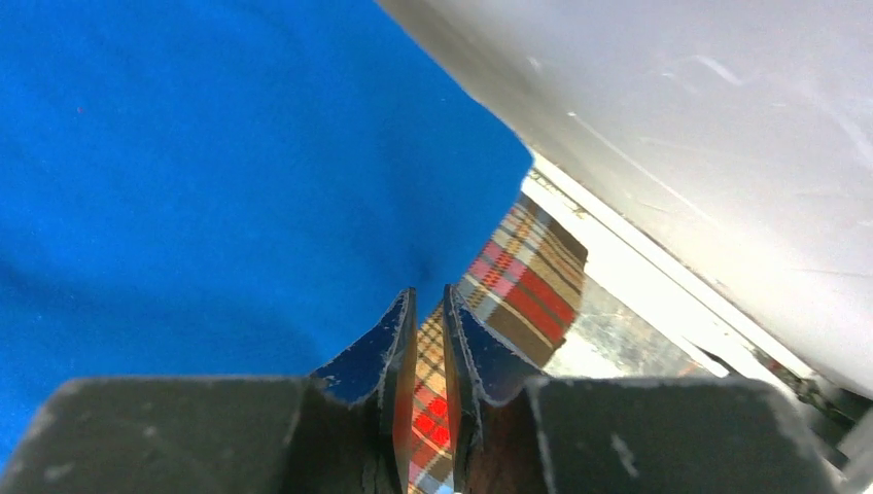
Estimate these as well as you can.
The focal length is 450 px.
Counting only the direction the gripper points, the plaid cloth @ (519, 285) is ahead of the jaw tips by 3.2 centimetres.
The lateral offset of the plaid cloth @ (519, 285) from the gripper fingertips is 4.0 centimetres right.
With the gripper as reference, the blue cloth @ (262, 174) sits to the left.
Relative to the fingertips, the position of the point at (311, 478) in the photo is lower.
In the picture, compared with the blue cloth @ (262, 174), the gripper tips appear lower.
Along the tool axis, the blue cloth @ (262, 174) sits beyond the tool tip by 4.5 centimetres.
